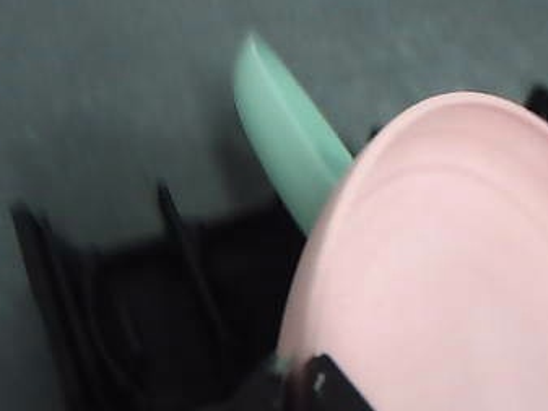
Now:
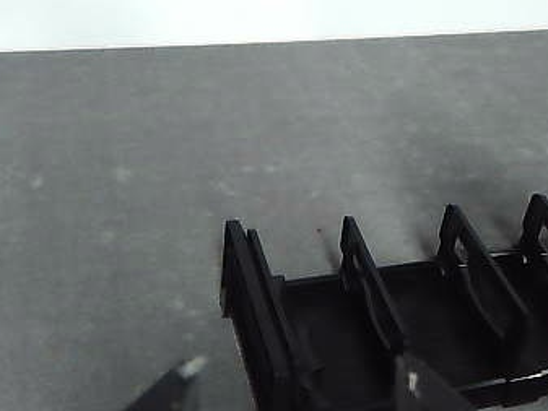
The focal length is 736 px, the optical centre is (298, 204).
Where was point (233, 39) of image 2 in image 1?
out of view
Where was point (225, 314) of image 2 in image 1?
[32, 298]
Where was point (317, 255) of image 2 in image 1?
[144, 210]
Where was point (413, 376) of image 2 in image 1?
on the gripper
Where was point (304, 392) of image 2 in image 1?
[118, 389]
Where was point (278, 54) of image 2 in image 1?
out of view
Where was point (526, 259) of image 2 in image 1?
hidden
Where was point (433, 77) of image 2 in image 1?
out of view
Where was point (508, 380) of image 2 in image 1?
hidden
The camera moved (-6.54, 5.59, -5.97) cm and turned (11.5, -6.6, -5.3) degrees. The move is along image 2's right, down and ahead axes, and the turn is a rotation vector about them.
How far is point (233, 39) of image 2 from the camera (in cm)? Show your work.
Same point in image 1: out of view, so can't triangulate
Depth by eye ≈ 77.5 cm
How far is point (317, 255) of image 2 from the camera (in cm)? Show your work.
Same point in image 1: (144, 210)
Lens distortion: small
With the camera's turn undone = (144, 210) rotated by (-11.5, 6.6, 5.3) degrees = (222, 348)
Parallax in x = 222 - 317 = -95 px
Pixels from centre = 222 - 298 = -76 px
Depth = (focal length * move right - pixels from centre * move ahead) / parallax = (736 * (-6.54) - (-76) * (-5.97)) / (-95) = (-4813.44 - 453.72) / (-95) = -5267.16 / (-95) = 55.4 cm
